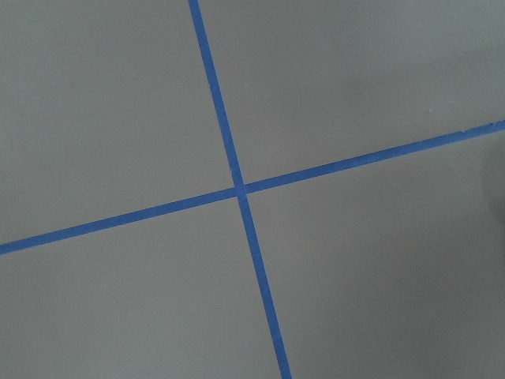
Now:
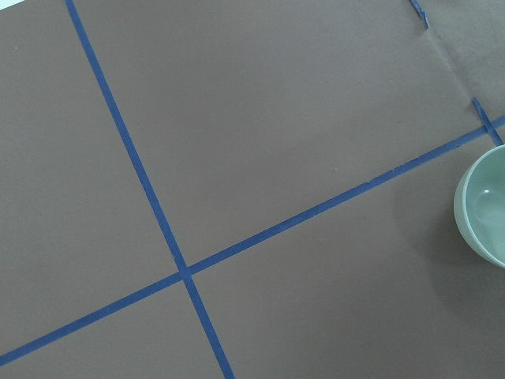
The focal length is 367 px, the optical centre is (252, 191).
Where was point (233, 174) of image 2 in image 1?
[313, 92]
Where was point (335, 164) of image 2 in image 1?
[431, 104]
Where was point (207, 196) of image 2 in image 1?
[279, 111]
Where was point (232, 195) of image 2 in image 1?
[307, 116]
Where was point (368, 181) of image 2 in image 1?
[463, 131]
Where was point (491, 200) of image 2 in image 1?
out of view
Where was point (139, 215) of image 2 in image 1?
[201, 117]
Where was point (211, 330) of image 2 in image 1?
[258, 254]
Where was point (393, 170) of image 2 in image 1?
[494, 123]
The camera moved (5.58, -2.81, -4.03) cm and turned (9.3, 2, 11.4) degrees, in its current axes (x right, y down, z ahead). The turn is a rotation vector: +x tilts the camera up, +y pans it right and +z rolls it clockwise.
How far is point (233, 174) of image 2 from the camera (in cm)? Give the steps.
Same point in image 1: (313, 92)
Lens distortion: small
Without the rotation = (313, 92) rotated by (-9.3, -2, -11.4) degrees = (284, 145)
Disparity in x = 284 - 233 = 51 px
Pixels from centre = 284 - 252 = 32 px
Depth = (focal length * move right - pixels from centre * move ahead) / disparity = (367 * 5.58 - 32 * (-4.03)) / 51 = (2047.86 - (-128.96)) / 51 = 2176.82 / 51 = 42.7 cm
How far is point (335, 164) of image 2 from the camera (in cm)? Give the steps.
Same point in image 1: (431, 104)
Lens distortion: small
Without the rotation = (431, 104) rotated by (-9.3, -2, -11.4) degrees = (396, 135)
Disparity in x = 396 - 335 = 61 px
Pixels from centre = 396 - 252 = 144 px
Depth = (focal length * move right - pixels from centre * move ahead) / disparity = (367 * 5.58 - 144 * (-4.03)) / 61 = (2047.86 - (-580.32)) / 61 = 2628.18 / 61 = 43.1 cm
